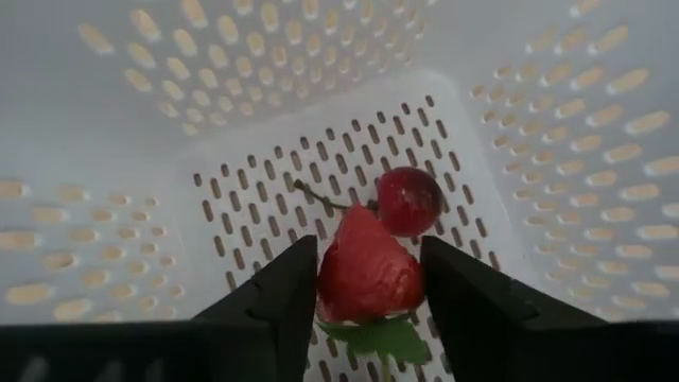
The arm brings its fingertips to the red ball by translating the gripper 1.3 cm right, 1.3 cm up and 1.4 cm forward.
